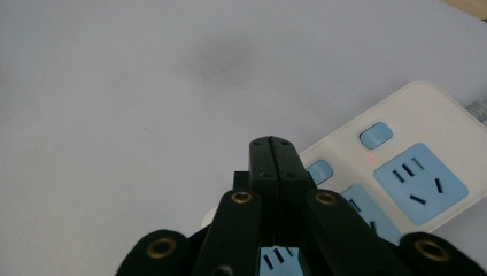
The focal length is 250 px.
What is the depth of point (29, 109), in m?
0.235
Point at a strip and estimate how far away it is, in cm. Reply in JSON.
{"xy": [402, 143], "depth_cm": 14.1}
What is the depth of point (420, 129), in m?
0.142
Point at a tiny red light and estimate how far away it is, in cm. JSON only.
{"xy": [370, 158], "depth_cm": 14.0}
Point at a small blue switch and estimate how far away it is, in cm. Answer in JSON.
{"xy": [319, 170], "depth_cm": 14.3}
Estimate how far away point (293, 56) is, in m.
0.203
